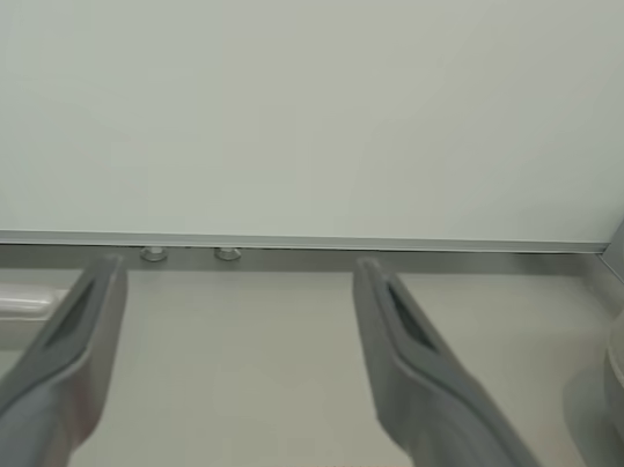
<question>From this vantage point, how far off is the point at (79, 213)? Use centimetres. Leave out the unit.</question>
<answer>65.1</answer>
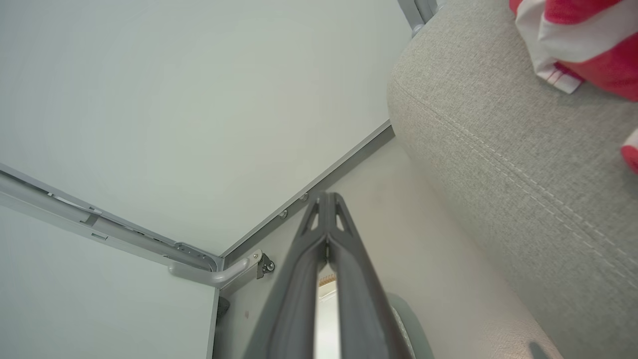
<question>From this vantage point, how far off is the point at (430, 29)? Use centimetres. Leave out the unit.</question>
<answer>30.7</answer>
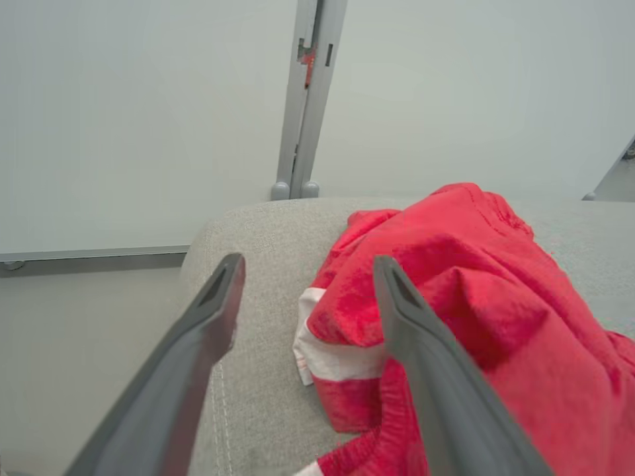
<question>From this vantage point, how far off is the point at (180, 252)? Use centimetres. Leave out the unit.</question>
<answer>69.9</answer>
